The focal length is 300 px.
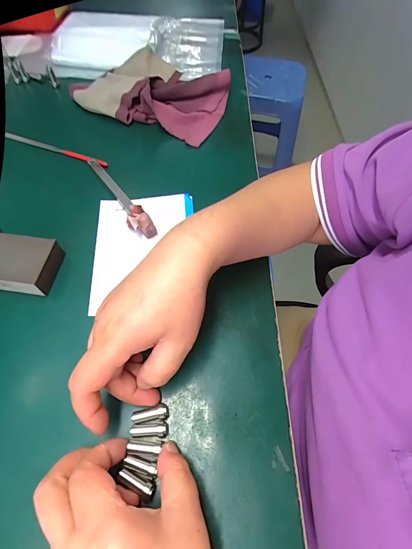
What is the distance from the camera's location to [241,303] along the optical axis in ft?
0.928

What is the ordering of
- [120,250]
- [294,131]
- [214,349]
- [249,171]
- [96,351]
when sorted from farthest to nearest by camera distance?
[294,131]
[249,171]
[120,250]
[214,349]
[96,351]

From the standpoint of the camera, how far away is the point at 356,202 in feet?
0.848

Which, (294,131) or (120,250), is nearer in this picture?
(120,250)

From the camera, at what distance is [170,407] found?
238mm

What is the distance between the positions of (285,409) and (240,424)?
38mm

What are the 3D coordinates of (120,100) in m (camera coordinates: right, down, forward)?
(-0.118, -0.243, 0.415)

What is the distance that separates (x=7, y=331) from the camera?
0.269m

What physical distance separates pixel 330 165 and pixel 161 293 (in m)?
0.211

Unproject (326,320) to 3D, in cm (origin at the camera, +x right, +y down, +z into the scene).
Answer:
(9.9, 3.8, 24.5)

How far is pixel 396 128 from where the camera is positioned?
0.246m

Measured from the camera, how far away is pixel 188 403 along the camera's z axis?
238 millimetres

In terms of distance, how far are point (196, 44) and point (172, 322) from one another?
56.8 centimetres

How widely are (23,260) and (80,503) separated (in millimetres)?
203

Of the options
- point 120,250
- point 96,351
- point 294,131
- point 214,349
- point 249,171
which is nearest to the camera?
point 96,351

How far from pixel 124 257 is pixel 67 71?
39.1cm

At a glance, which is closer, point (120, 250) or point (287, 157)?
point (120, 250)

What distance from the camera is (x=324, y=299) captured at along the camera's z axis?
0.854 feet

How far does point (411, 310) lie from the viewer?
0.625 feet

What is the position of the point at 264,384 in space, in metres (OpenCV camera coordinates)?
(0.048, 0.091, 0.245)

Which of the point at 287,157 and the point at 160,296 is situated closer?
the point at 160,296

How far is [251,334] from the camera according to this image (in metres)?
0.269

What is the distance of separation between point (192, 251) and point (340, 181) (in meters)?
0.162
